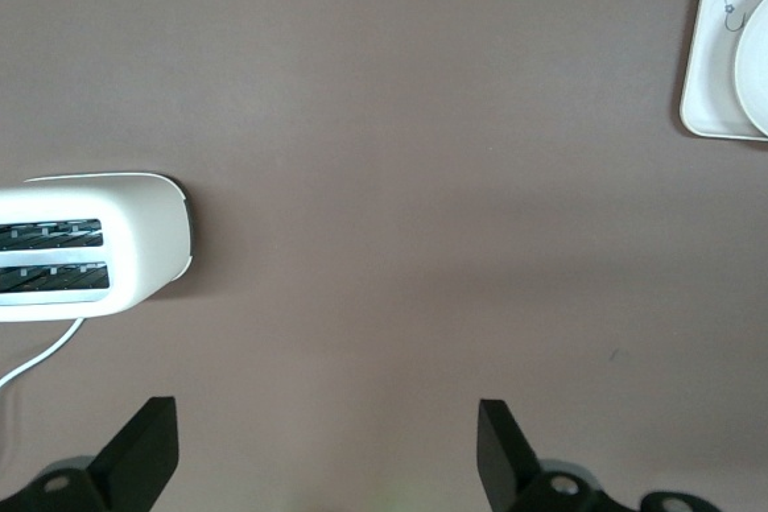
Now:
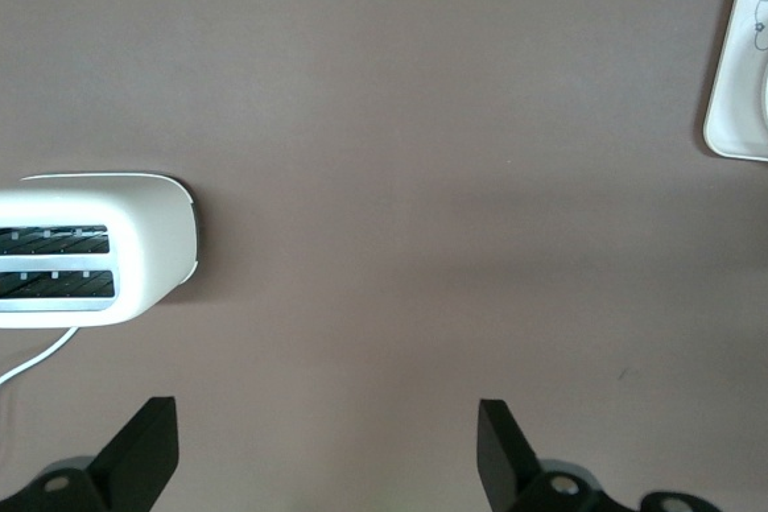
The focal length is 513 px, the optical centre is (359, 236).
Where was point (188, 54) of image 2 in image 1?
[176, 57]
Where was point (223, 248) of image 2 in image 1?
[217, 243]
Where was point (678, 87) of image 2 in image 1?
[654, 70]
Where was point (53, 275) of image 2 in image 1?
[52, 271]
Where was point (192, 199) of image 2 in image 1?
[184, 196]
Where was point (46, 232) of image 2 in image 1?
[44, 231]
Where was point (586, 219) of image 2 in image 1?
[570, 203]
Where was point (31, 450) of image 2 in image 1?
[37, 448]
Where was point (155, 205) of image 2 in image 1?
[147, 200]
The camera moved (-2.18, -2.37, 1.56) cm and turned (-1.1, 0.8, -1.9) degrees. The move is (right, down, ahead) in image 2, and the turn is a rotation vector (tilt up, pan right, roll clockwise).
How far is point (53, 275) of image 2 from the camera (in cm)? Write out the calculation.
Match in image 1: (52, 271)
Lens distortion: small
With the camera's turn undone = (52, 271) rotated by (1.1, -0.8, 1.9) degrees = (42, 251)
Disparity in y = 251 - 275 = -24 px
Pixels from centre = 251 - 236 = 15 px
Depth = (focal length × move down - pixels from centre × move ahead) / disparity = (513 × (-2.37) - 15 × 1.56) / (-24) = (-1215.81 - 23.4) / (-24) = -1239.21 / (-24) = 51.6 cm
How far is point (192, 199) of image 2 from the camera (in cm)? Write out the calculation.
Match in image 1: (184, 196)
Lens distortion: small
With the camera's turn undone = (184, 196) rotated by (1.1, -0.8, 1.9) degrees = (177, 180)
Disparity in y = 180 - 199 = -19 px
Pixels from centre = 180 - 236 = -56 px
Depth = (focal length × move down - pixels from centre × move ahead) / disparity = (513 × (-2.37) - (-56) × 1.56) / (-19) = (-1215.81 - (-87.36)) / (-19) = -1128.45 / (-19) = 59.4 cm
